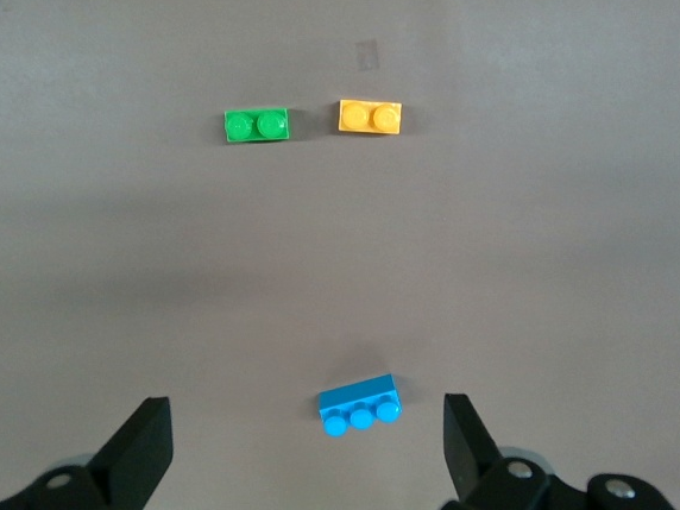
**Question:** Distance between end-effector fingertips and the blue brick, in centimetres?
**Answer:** 40 centimeters.

